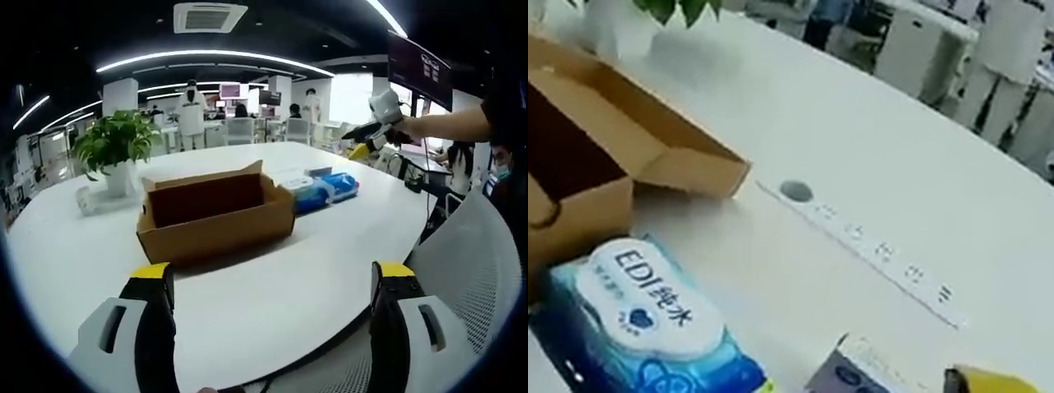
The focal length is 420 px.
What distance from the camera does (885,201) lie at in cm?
56.6

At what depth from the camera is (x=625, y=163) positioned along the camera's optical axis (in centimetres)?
31.4

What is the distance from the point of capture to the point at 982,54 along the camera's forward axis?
2387 mm

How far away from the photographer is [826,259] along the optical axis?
43.6 centimetres

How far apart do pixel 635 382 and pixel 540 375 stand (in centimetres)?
9.2

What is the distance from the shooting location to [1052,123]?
2465 millimetres

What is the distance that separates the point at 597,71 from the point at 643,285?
405mm

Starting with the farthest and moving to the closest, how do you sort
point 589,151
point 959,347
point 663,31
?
1. point 663,31
2. point 959,347
3. point 589,151

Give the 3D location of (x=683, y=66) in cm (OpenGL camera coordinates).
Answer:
(-19.4, 24.0, -74.0)

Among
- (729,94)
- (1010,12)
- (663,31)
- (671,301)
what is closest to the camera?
(671,301)

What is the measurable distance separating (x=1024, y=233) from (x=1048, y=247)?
0.179 feet

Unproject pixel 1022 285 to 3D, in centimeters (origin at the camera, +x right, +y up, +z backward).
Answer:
(31.9, -12.2, -50.6)

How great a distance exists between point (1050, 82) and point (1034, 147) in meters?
0.471

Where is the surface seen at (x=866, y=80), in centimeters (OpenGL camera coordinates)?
(18.6, 26.9, -97.7)

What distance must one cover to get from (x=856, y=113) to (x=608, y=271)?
2.037ft

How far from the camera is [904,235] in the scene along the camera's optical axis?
512 mm

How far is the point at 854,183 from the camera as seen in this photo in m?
0.577

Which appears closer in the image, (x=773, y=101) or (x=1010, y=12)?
(x=773, y=101)

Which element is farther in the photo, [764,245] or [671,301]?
[764,245]

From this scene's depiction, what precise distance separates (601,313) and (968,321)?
0.370m

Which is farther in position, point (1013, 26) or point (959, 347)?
point (1013, 26)

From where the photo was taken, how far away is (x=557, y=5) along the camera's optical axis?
899mm

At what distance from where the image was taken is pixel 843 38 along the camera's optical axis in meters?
4.221
